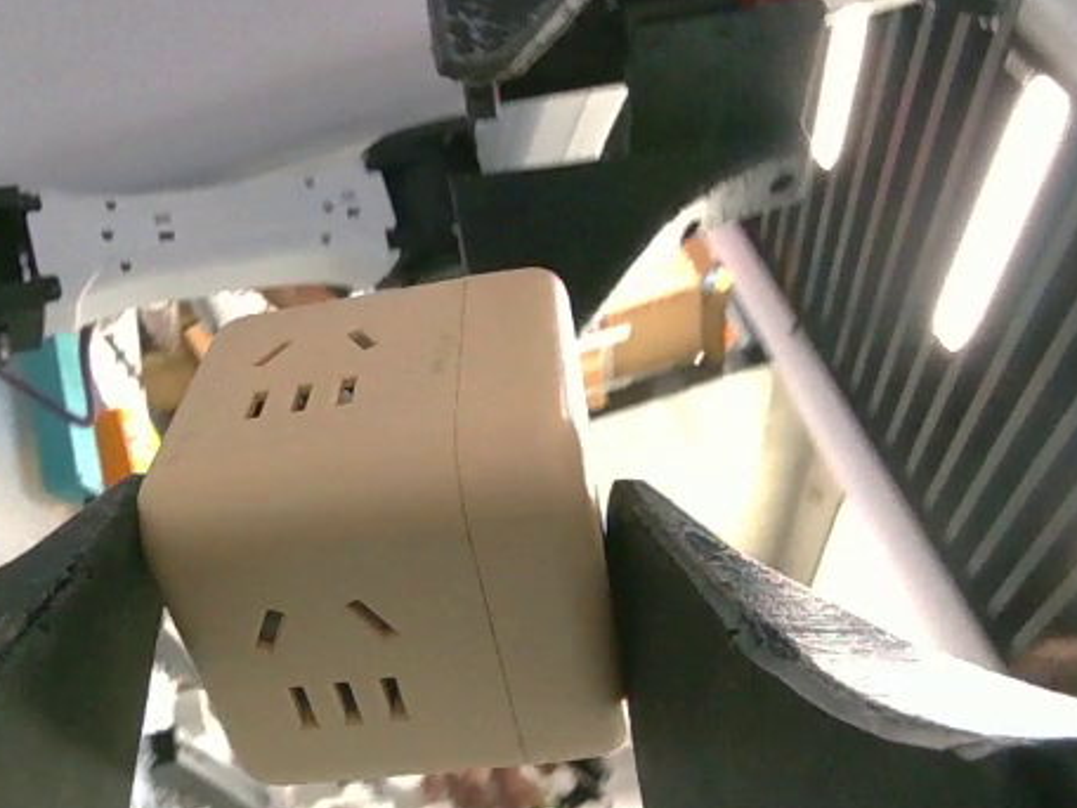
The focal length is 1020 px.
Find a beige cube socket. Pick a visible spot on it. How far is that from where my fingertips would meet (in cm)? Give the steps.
Where the fingertips would meet: pixel (392, 494), depth ≈ 14.9 cm
Beige cube socket: pixel (369, 518), depth ≈ 12.2 cm
Forward = object depth - fingertip depth = 12.2 - 14.9 = -2.7 cm
Right of the fingertips ≈ -0.2 cm
Down from the fingertips ≈ 0.0 cm
Distance = sqrt(forward^2 + right^2 + down^2) = sqrt((-2.7)^2 + (-0.2)^2 + 0.0^2) = 2.7 cm
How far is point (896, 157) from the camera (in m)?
3.894
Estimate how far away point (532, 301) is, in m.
0.149
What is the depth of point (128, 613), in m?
0.116
